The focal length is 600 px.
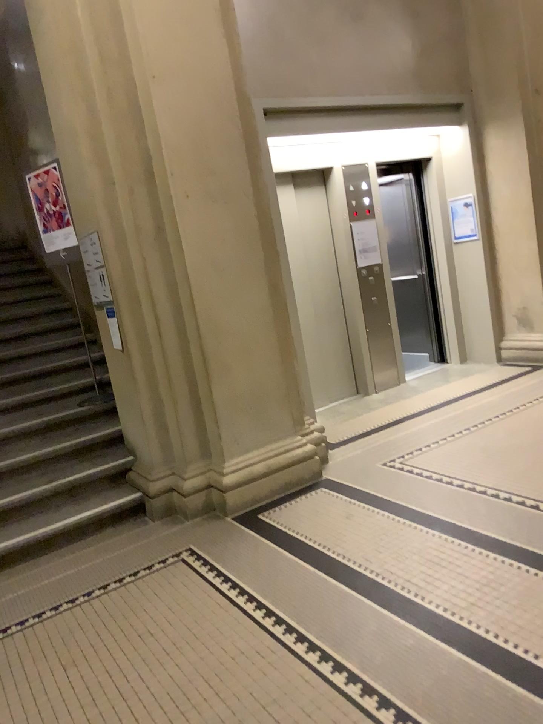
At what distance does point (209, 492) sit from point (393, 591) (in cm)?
153

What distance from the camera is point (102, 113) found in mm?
3500

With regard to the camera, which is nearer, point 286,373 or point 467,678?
point 467,678

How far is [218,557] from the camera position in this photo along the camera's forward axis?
3.06 m

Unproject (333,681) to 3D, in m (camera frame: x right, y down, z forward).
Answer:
(0.21, 1.11, 2.03)

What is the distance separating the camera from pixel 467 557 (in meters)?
2.65

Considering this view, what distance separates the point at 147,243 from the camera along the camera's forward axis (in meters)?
3.60

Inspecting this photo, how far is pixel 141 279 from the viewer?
363 cm

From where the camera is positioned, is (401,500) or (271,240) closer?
(401,500)

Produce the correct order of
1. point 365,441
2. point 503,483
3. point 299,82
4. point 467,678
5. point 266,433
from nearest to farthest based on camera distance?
point 467,678 < point 503,483 < point 266,433 < point 365,441 < point 299,82

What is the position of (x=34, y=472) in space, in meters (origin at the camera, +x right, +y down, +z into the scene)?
(-1.57, 0.78, 3.98)

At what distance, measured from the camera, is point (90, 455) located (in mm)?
4238

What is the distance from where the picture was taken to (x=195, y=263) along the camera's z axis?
11.6ft

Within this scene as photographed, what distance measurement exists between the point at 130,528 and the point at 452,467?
2.00m

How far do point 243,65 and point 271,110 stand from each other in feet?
2.76

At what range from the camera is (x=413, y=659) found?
206 centimetres

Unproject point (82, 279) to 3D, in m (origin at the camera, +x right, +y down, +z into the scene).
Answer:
(-1.44, -0.57, 4.60)

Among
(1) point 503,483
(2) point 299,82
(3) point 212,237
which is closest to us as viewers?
(1) point 503,483

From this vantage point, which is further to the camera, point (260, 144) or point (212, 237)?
point (260, 144)

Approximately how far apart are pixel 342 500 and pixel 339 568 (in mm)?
771

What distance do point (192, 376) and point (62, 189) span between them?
5.48 feet

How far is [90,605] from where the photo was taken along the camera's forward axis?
9.20 ft

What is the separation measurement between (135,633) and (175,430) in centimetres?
147
